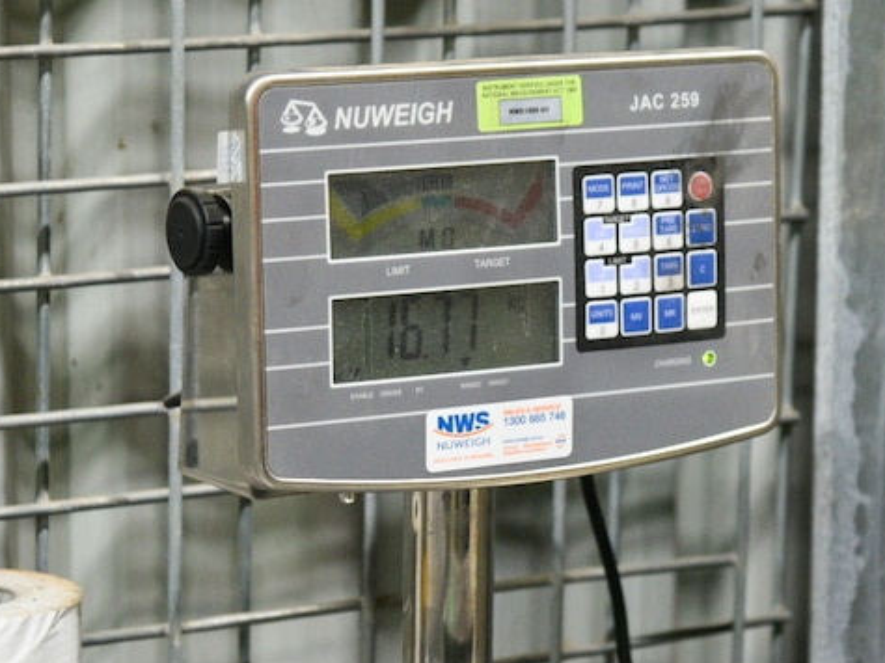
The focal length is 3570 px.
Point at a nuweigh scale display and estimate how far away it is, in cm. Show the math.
Pixel: (481, 270)
Edges: (190, 326), (772, 215)
Size in the image = sqrt((772 - 190)^2 + (326 - 215)^2) = 592 px
Physical size: about 26.8 cm
Depth = focal length * physical size / size in the image = 3570 * 26.8 / 592 = 161.6 cm
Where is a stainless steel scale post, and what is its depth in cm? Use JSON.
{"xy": [448, 647], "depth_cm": 167.6}
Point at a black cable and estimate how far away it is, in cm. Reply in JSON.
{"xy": [621, 622], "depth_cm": 197.9}
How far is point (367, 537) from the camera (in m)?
1.997
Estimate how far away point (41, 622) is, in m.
1.697
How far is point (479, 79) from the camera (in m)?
1.597
